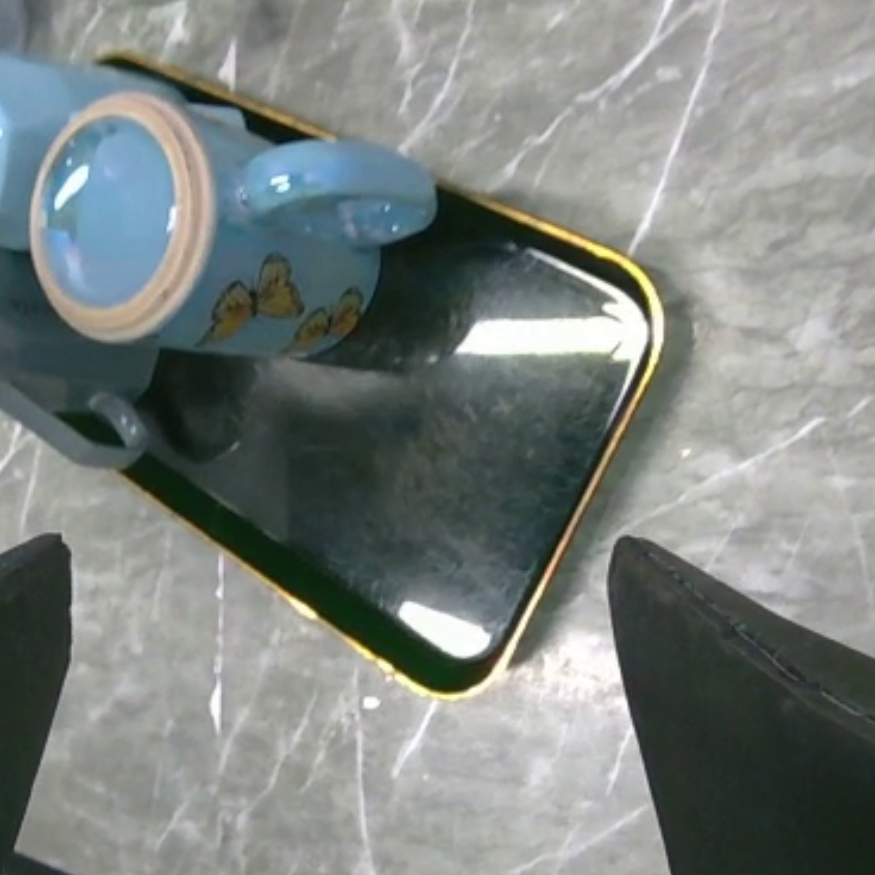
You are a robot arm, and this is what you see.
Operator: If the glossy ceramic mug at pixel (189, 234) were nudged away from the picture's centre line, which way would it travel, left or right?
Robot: left
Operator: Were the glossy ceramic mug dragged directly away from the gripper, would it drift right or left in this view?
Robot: left
